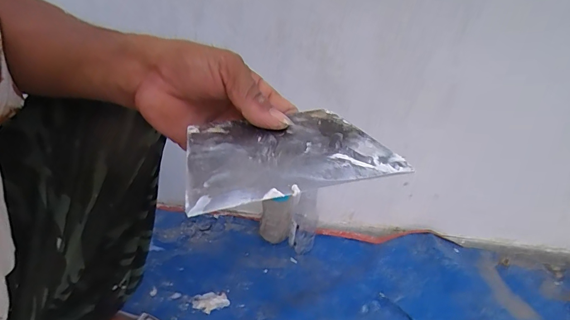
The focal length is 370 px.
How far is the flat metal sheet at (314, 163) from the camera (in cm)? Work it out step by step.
Edges: (185, 210), (411, 164)
Real size ≈ 15.3 cm
Size in pixels = √((411 - 185)² + (210 - 164)²) = 231 px
Depth = focal length × real size / size in pixels = 370 × 15.3 / 231 = 24.5 cm
